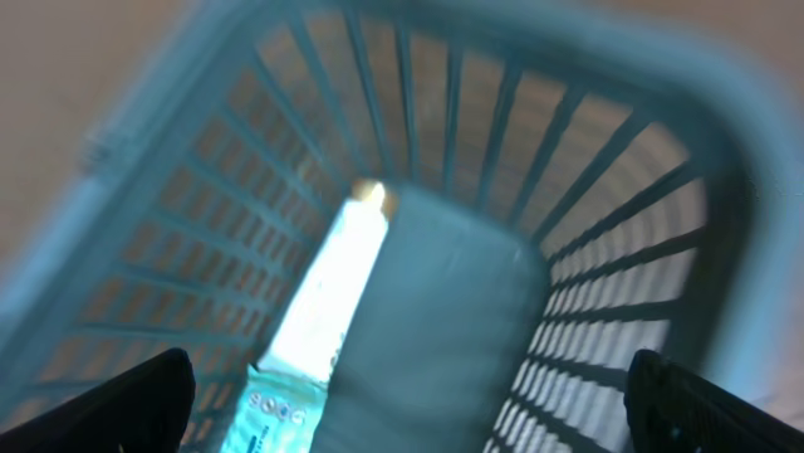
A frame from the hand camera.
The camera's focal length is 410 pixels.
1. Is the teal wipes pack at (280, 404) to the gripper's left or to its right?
left
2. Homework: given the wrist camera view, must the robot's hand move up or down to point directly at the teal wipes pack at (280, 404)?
down
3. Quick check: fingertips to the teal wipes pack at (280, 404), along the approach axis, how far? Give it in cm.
~20.9cm
